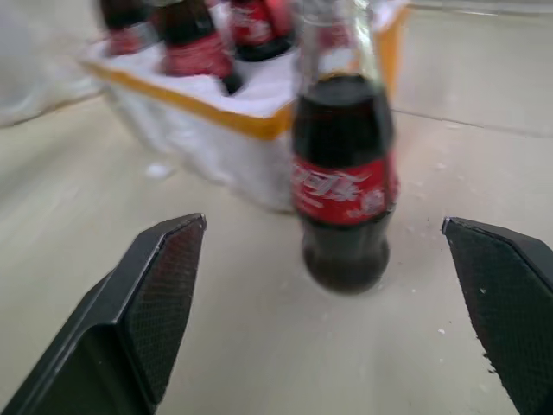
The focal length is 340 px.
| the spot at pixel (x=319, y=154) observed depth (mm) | 145 |
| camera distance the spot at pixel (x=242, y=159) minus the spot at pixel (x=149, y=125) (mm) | -71 |
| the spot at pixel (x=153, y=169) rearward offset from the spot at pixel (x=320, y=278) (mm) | 110 |
